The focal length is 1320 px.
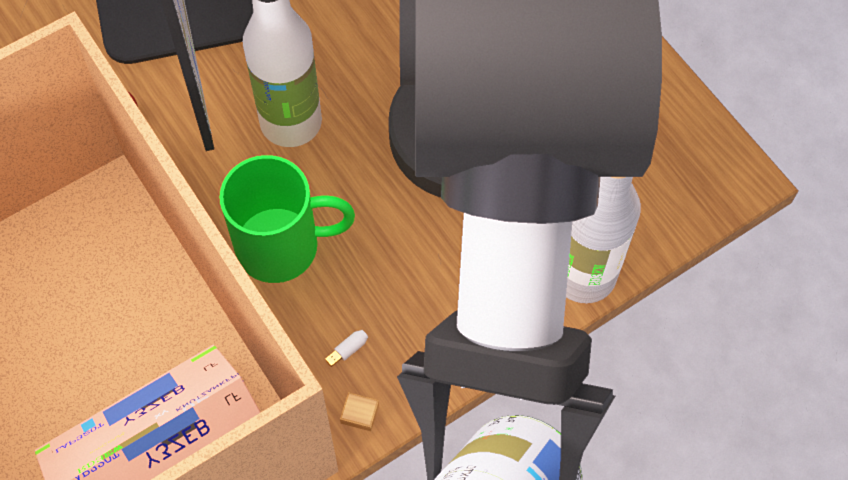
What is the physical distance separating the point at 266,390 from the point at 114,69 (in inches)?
14.56

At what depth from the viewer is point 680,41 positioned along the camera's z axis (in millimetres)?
2231

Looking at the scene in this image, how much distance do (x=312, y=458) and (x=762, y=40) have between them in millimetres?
1447

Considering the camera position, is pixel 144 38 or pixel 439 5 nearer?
pixel 439 5

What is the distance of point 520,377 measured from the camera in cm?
69.8

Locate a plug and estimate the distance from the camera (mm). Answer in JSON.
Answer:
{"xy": [347, 347], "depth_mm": 1163}

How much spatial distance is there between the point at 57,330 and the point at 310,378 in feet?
1.142

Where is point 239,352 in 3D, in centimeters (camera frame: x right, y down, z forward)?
(-16.3, 10.0, 116.9)

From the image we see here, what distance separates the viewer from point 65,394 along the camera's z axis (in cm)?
115.2

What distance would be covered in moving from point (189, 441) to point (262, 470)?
3.58 inches

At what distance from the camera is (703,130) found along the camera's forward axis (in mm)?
1271

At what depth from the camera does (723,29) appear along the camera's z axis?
7.355 feet

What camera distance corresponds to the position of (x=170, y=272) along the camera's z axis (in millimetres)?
1201

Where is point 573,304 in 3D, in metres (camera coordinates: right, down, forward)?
(0.135, 0.058, 1.194)

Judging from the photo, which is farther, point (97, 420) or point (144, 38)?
point (144, 38)

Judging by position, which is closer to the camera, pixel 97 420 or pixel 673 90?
pixel 97 420

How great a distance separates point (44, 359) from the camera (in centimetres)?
116.5

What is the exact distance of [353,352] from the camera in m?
1.166
